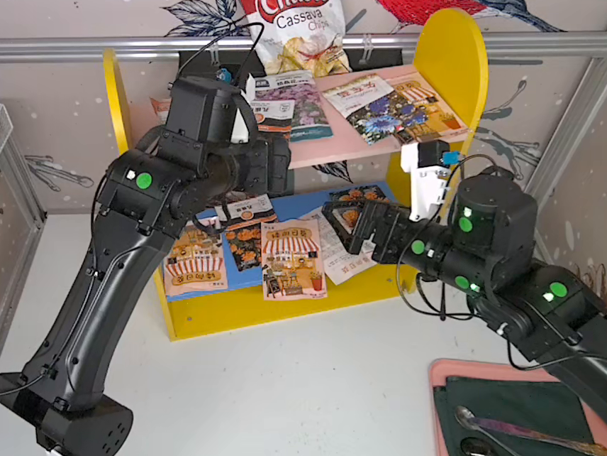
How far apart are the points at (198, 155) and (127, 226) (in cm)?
9.9
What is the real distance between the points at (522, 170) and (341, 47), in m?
0.612
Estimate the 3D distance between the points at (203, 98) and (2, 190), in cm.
85.7
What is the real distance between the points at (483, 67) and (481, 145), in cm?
51.2
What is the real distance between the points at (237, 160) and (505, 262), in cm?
29.6
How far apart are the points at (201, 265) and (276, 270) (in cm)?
13.8
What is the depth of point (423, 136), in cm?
76.4
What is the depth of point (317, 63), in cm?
87.0
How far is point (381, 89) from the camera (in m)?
0.835
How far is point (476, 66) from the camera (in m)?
0.711
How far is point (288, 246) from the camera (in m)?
0.957
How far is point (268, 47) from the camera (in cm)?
87.8
